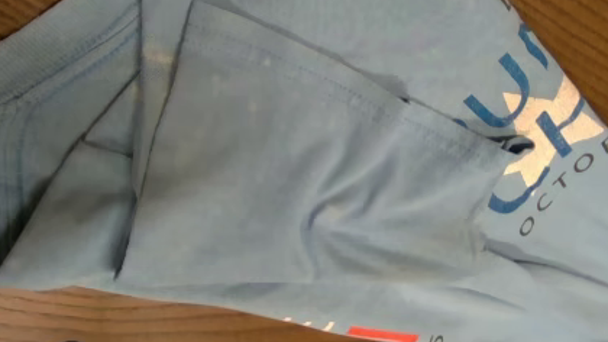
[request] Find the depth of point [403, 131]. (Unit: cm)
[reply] 24.1 centimeters
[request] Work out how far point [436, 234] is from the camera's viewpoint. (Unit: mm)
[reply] 283 millimeters
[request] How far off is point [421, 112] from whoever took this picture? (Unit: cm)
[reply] 23.8 centimeters
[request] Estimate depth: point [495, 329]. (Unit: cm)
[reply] 35.2 centimeters
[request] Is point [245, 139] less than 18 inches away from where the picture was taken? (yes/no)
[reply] yes
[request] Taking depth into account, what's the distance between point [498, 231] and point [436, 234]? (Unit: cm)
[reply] 5.3 centimeters
